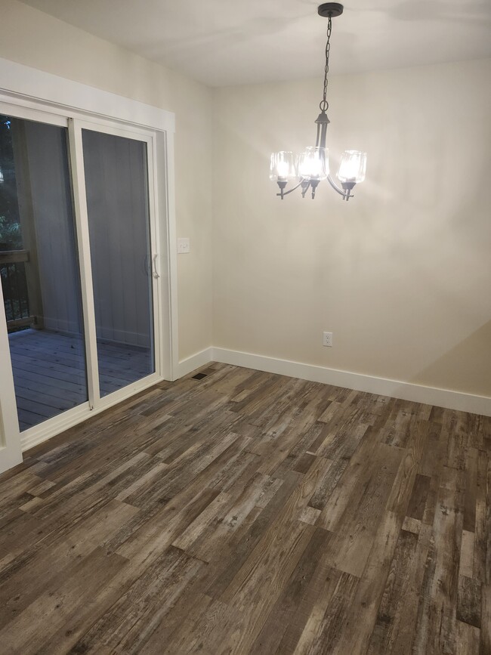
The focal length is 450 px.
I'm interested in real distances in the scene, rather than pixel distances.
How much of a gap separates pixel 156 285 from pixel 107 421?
117 cm

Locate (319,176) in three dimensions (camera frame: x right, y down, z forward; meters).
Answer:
(0.40, -0.81, 2.41)

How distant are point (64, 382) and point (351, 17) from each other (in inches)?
111

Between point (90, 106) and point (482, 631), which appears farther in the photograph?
point (90, 106)

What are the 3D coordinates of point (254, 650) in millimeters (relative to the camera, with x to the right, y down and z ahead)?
(33, 1145, 1583)

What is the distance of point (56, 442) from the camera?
2.91 m

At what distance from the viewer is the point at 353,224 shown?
3.58 meters

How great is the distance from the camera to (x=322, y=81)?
11.4 ft

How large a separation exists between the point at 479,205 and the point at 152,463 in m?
2.81

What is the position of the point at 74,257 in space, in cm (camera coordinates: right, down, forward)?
(-115, -47, 299)

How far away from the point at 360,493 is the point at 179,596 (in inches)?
44.6

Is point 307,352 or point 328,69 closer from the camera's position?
point 328,69

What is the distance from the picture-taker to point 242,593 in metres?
1.82

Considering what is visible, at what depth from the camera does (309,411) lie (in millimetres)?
3445

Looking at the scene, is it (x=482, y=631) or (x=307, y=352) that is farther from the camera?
(x=307, y=352)

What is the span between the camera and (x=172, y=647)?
159 cm

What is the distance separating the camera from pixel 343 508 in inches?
92.2

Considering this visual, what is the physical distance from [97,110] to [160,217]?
0.95m

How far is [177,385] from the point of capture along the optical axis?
3881 millimetres

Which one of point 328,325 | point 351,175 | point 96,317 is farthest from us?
point 328,325

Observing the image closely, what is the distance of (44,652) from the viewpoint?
1.56m

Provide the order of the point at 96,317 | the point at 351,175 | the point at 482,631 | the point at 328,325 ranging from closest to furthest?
the point at 482,631 < the point at 351,175 < the point at 96,317 < the point at 328,325

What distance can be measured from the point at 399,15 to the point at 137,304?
2547mm
